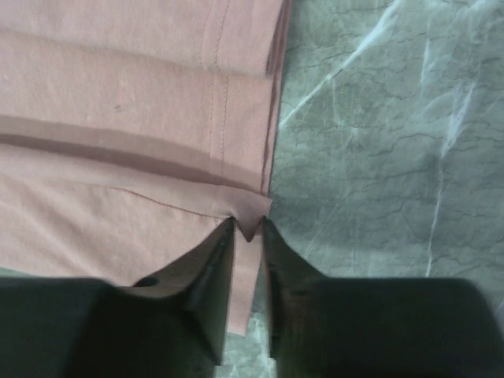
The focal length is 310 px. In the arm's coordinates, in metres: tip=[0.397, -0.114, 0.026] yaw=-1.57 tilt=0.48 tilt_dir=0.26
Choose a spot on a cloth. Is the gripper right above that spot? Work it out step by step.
Cloth: pixel (138, 105)
Spot straight below the gripper: (248, 220)
Offset right in the picture: about -0.052 m
Offset up in the picture: about 0.054 m
Picture right, in the arm's axes = (cos(yaw), sin(yaw)) = (cos(-1.57), sin(-1.57)) = (0.001, -1.000)
Picture up, in the arm's axes = (-sin(yaw), cos(yaw)) = (1.000, 0.001)
Move = offset right * picture right + offset up * picture up = -0.052 * (0.001, -1.000) + 0.054 * (1.000, 0.001) = (0.054, 0.052) m
New position = tip + move = (0.397, -0.114) + (0.054, 0.052) = (0.451, -0.062) m
Length of the move = sqrt(0.054^2 + 0.052^2) = 0.075 m
Lined up (within 0.02 m)? 0.075 >= 0.02, so no
